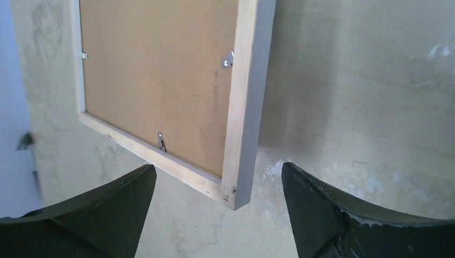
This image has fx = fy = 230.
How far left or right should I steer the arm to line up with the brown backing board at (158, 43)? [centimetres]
left 6.3 centimetres

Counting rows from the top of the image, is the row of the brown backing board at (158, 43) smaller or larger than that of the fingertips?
smaller

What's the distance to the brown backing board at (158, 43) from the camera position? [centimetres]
22.5 centimetres

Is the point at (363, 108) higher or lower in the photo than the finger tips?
higher

